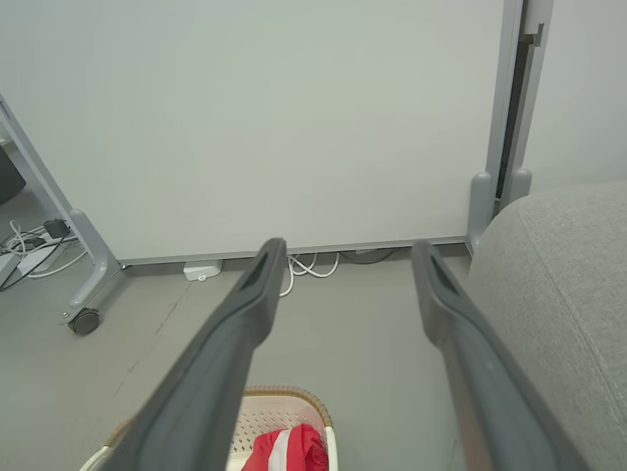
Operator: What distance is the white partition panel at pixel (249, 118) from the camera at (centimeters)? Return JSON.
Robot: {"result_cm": 63.6}
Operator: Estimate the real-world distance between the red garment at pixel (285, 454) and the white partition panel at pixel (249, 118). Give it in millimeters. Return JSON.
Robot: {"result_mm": 566}
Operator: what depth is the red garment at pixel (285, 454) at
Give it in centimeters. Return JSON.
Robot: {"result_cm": 41.9}
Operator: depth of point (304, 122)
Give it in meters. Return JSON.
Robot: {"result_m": 0.623}
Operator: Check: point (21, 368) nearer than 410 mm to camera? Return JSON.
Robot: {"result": false}
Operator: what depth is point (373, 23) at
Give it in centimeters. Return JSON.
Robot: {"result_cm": 50.8}
